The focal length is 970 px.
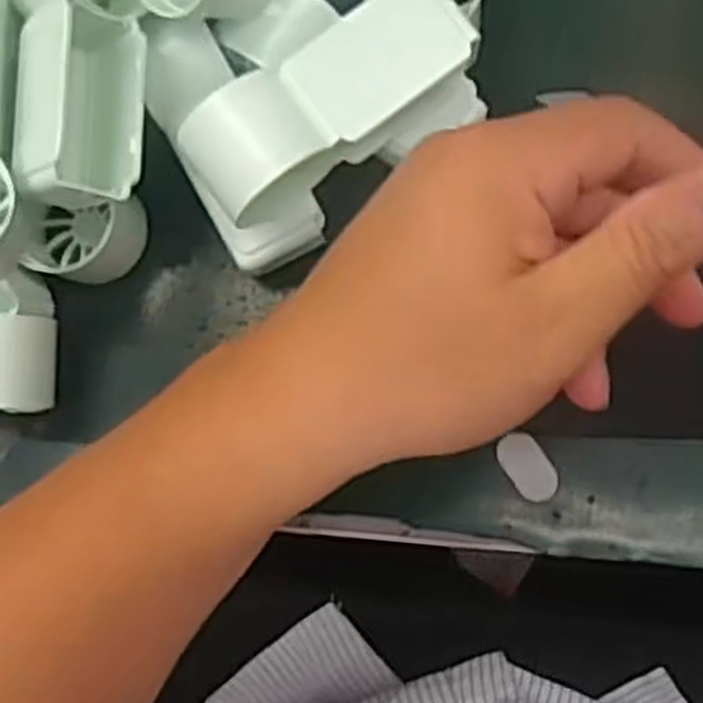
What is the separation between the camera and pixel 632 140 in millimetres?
244

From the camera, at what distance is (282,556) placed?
0.62 metres

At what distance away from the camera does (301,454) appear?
0.781ft

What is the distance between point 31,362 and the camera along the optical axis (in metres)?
0.33

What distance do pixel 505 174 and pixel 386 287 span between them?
39 mm

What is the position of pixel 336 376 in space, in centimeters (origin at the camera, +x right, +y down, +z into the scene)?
(-0.3, 0.6, 22.9)

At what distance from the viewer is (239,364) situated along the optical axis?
9.94 inches

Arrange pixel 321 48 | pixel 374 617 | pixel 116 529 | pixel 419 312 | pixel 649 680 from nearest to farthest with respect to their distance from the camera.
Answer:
pixel 419 312 < pixel 116 529 < pixel 321 48 < pixel 649 680 < pixel 374 617

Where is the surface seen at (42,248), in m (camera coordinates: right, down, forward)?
(-0.107, -0.035, 0.355)

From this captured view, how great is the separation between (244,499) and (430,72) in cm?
13.9

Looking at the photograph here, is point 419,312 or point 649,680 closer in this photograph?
point 419,312

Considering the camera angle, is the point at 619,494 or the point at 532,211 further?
the point at 619,494

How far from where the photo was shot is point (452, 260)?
227mm

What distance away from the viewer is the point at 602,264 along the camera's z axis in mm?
223

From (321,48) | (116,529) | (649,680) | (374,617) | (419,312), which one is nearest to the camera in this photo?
(419,312)

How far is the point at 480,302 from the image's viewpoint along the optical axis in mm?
224

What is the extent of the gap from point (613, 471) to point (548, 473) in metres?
0.02

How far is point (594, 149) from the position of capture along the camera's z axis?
24.0 cm

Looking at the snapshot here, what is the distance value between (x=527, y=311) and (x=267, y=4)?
0.506 feet

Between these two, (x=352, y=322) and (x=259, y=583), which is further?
(x=259, y=583)

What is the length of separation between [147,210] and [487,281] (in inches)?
6.66

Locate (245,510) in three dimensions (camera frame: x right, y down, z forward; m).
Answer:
(-0.027, 0.041, 0.250)
